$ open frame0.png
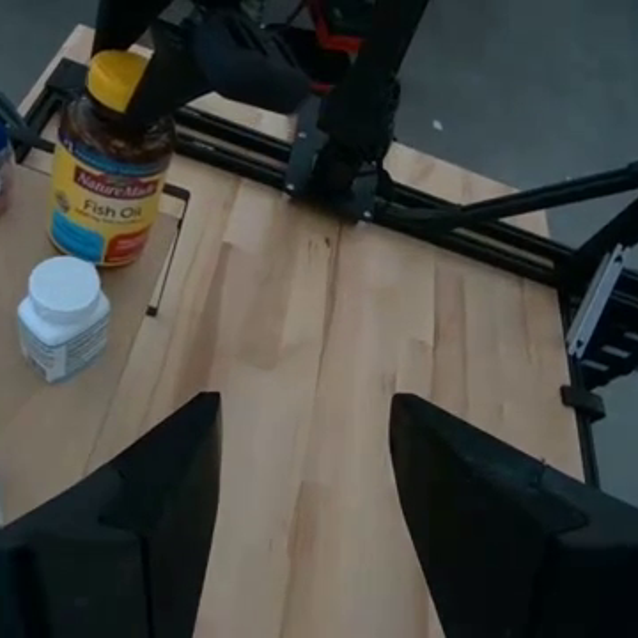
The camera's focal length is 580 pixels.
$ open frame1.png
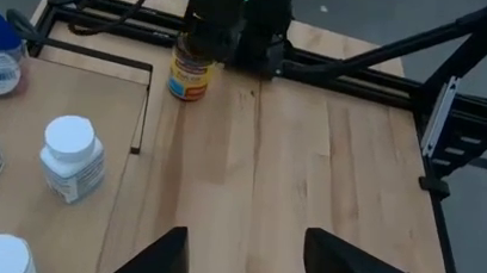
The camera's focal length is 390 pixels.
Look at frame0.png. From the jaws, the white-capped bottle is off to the left as seen in the photo.
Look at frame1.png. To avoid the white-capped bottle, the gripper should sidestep right.
